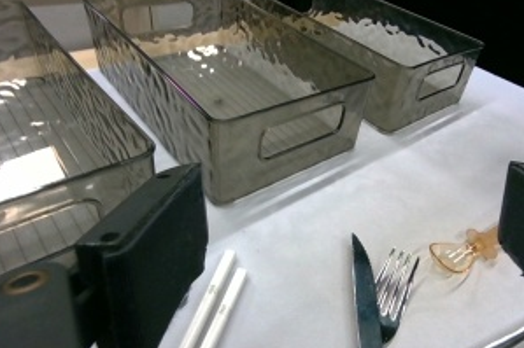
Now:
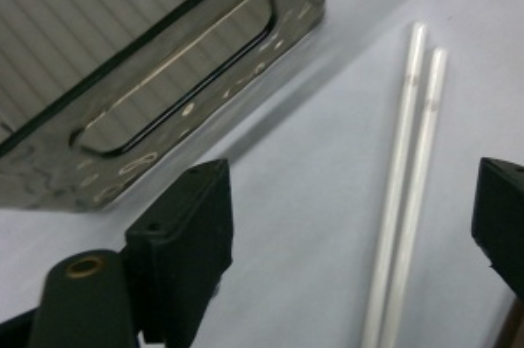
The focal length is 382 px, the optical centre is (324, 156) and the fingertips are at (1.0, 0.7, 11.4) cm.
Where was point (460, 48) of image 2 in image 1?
[259, 270]
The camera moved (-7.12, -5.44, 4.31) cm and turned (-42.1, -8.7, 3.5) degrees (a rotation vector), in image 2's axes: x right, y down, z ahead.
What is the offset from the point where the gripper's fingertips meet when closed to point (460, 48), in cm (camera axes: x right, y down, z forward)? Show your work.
In image 1: (259, 270)
Lens distortion: small
With the camera's turn undone = (259, 270) rotated by (42.1, 8.7, -3.5) degrees = (316, -24)
Disparity in x = 316 - 460 = -144 px
Pixels from centre = 316 - 324 = -8 px
Depth = (focal length * move right - pixels from centre * move ahead) / disparity = (382 * (-7.12) - (-8) * 4.31) / (-144) = (-2719.84 - (-34.48)) / (-144) = -2685.36 / (-144) = 18.6 cm
Right of the camera = (x - centre x) * depth / focal length = (460 - 324) * 18.6 / 382 = 6.6 cm
Down from the camera = (y - centre y) * depth / focal length = (48 - 156) * 18.6 / 382 = -5.3 cm
From the fingertips = (right, down, depth) - fingertips = (6.6, -5.3, 18.6) - (1.0, 0.7, 11.4) = (5.6, -6.0, 7.2) cm
Would closing now pinch that exact spot? no
